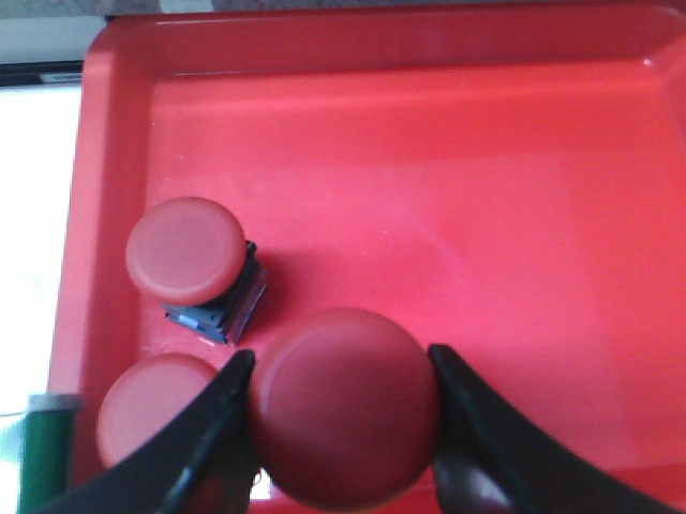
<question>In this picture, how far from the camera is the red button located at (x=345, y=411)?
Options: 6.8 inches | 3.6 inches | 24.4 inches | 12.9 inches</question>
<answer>3.6 inches</answer>
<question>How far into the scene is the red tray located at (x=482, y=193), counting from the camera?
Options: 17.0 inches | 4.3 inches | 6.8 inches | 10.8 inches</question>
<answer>10.8 inches</answer>
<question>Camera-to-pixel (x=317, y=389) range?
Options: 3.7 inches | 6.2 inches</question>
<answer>3.7 inches</answer>
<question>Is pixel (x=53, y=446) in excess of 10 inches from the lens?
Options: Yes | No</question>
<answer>No</answer>
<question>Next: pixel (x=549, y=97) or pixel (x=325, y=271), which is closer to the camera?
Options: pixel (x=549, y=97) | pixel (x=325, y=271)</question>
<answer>pixel (x=325, y=271)</answer>
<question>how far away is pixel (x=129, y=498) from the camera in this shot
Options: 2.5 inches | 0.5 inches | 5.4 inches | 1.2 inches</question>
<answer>2.5 inches</answer>
